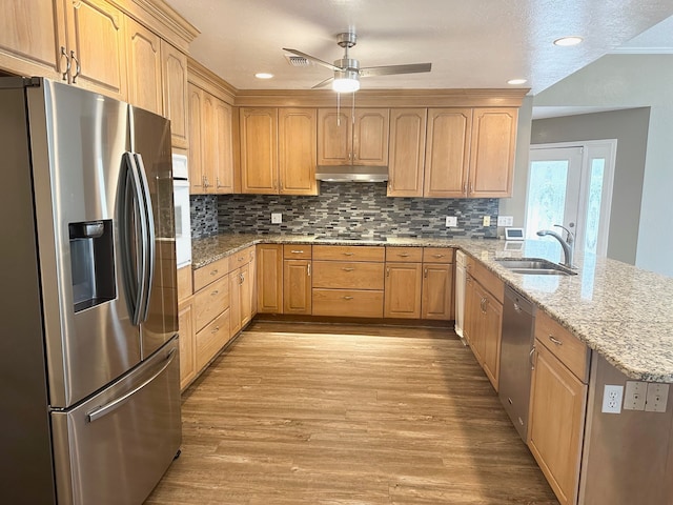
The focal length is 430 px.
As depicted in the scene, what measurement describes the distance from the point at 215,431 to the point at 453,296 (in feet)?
8.72

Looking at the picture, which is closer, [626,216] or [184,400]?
[184,400]

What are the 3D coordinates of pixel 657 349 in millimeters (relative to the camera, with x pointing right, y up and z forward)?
(1043, -316, 1380)

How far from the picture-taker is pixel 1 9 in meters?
1.36

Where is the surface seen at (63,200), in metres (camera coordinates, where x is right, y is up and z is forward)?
(-0.88, 0.17, 1.36)

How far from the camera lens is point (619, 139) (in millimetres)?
5285

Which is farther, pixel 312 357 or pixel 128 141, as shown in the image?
pixel 312 357

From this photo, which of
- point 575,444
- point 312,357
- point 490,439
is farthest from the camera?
point 312,357

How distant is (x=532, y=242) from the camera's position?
4.25 meters

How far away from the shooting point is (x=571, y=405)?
1660mm

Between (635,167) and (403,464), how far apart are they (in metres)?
4.86

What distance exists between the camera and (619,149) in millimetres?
5301

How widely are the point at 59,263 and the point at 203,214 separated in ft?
10.5

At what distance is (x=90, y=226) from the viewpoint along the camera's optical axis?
59.1 inches

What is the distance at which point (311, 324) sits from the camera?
452 centimetres

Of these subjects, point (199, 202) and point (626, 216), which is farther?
point (626, 216)

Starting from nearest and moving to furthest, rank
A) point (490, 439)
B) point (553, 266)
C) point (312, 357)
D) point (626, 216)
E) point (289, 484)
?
point (289, 484) → point (490, 439) → point (553, 266) → point (312, 357) → point (626, 216)

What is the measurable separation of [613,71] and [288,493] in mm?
5550

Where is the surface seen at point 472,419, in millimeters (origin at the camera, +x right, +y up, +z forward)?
(850, -1041, 2654)

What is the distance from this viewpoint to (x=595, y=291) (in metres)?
2.16

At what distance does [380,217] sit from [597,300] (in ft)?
9.77

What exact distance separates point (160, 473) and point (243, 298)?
2119 mm

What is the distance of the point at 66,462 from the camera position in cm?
143
